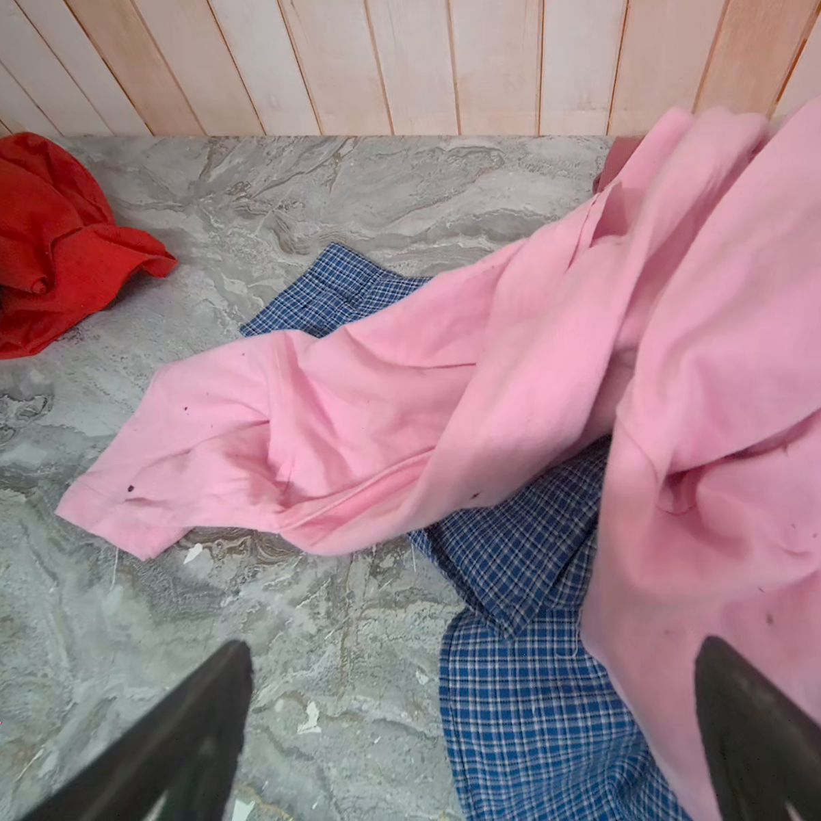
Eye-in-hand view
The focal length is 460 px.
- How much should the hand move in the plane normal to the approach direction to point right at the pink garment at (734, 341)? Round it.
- Go 8 cm to the right and 4 cm up.
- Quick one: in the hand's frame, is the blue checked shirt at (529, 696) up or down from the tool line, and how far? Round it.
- You'd move 10 cm down.
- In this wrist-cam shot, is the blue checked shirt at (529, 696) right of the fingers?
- yes
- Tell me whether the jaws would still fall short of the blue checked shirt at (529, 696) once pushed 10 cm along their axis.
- no
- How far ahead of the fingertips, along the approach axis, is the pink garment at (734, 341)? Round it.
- 6 cm from the fingertips.
